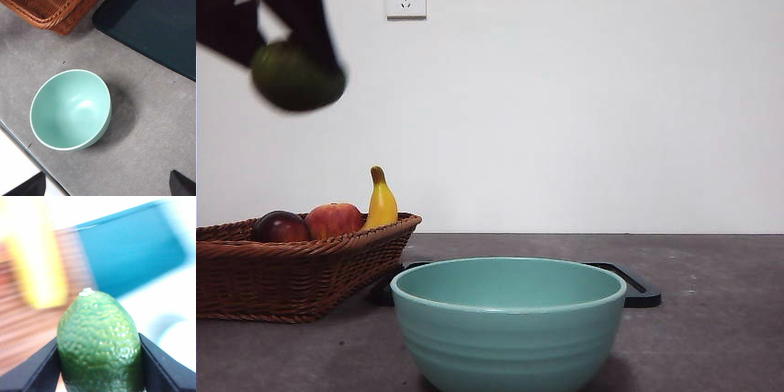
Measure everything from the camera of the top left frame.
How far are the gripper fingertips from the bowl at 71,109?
264mm
